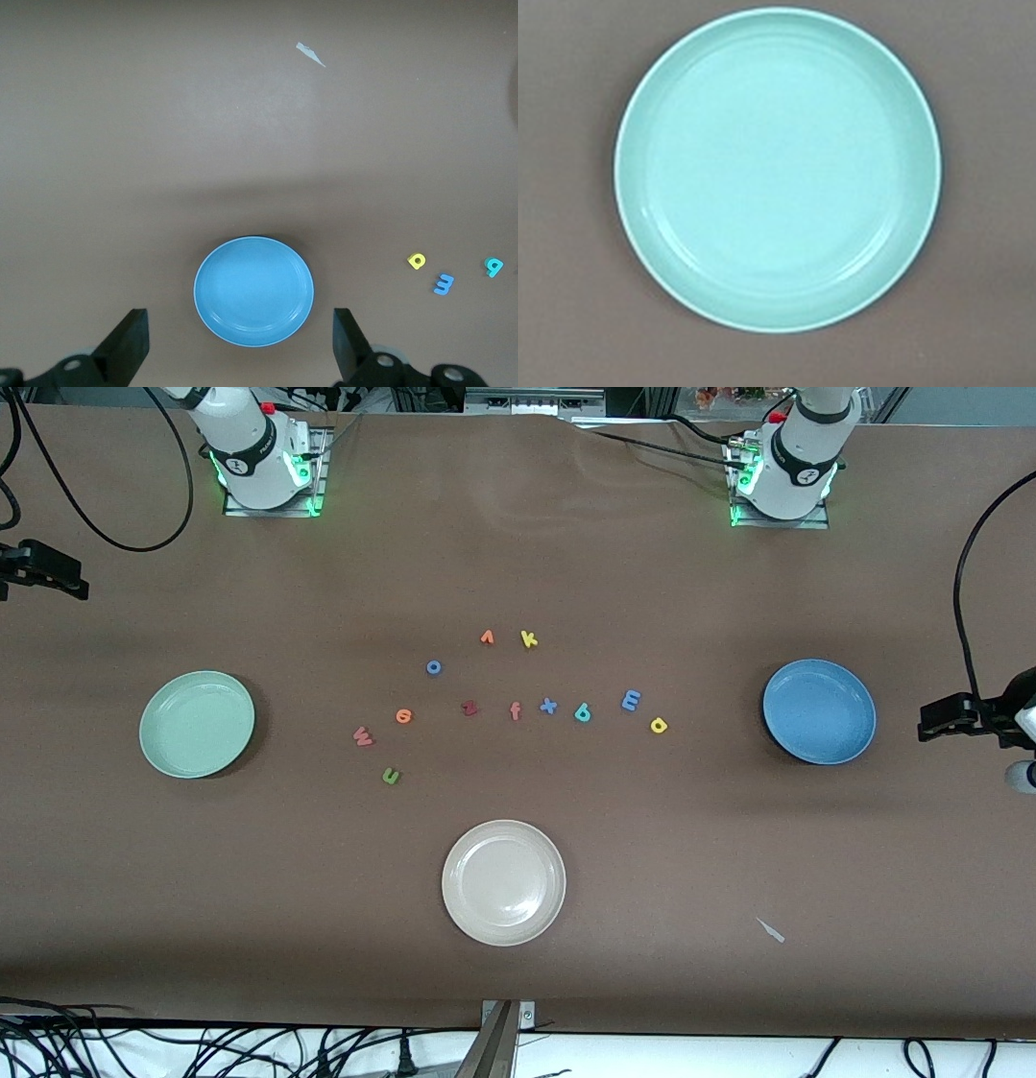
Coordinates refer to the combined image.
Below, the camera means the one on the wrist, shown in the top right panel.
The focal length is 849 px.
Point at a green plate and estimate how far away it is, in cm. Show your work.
Position in the image: (777, 169)
Edge pixels: (613, 170), (940, 170)
Apparent size = 940 - 613 = 327 px
True size ≈ 19.9 cm
Depth = focal length * true size / apparent size = 849 * 19.9 / 327 = 51.7 cm
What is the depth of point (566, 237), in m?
0.56
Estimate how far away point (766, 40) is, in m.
0.51
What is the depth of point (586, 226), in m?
0.55
